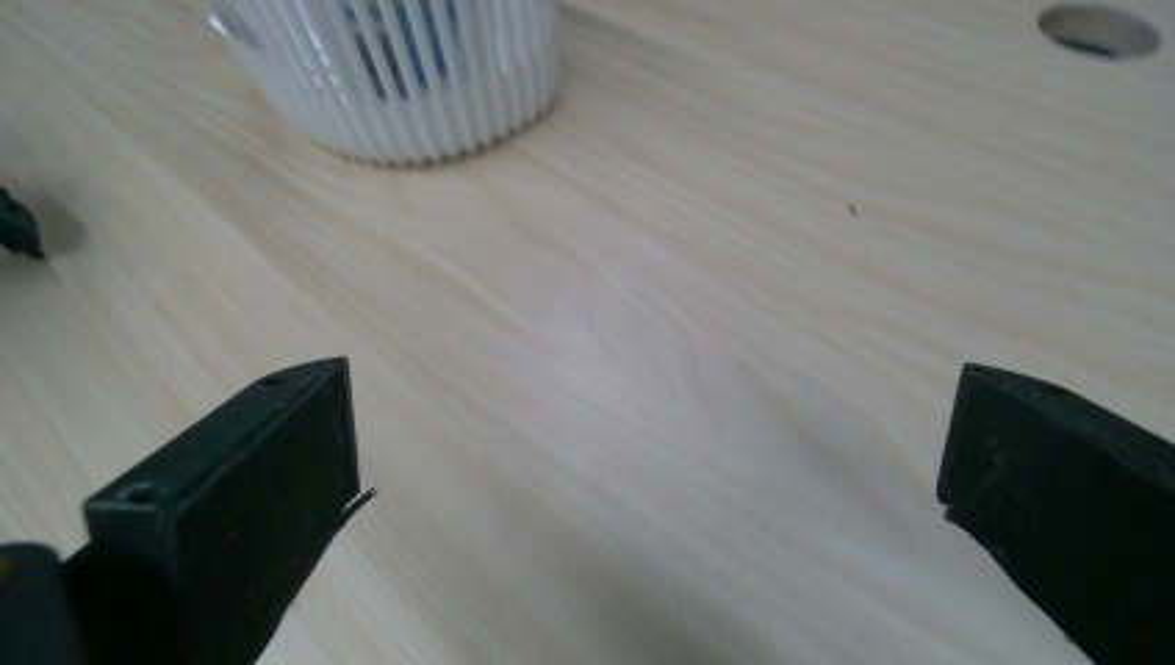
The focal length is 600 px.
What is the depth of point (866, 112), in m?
0.253
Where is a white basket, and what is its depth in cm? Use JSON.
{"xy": [405, 78], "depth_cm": 21.3}
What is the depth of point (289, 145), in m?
0.263
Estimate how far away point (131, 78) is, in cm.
30.2
